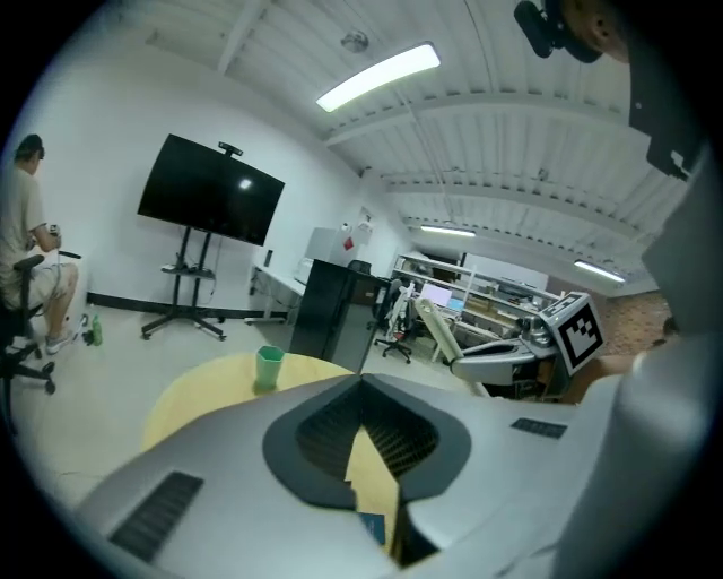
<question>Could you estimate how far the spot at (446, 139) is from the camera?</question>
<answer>96.8 in.</answer>
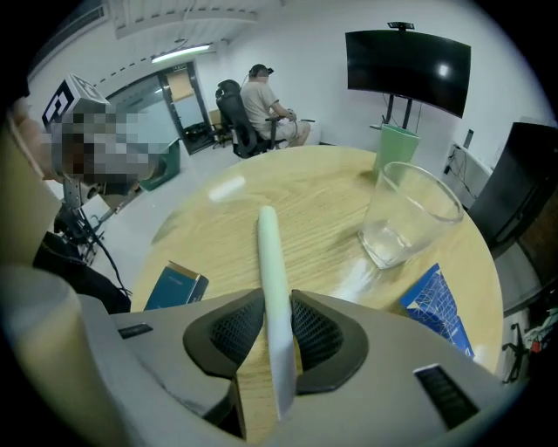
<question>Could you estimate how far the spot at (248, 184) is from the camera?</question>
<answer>10.7 in.</answer>
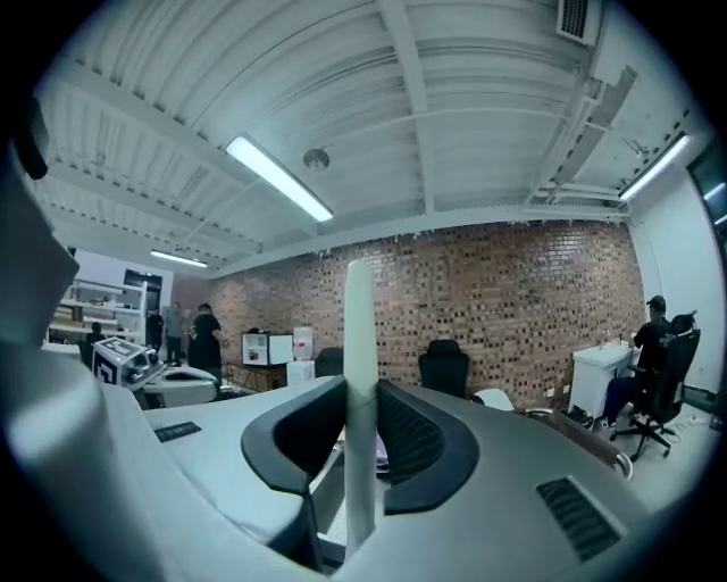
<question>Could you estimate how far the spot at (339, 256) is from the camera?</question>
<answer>125.2 in.</answer>
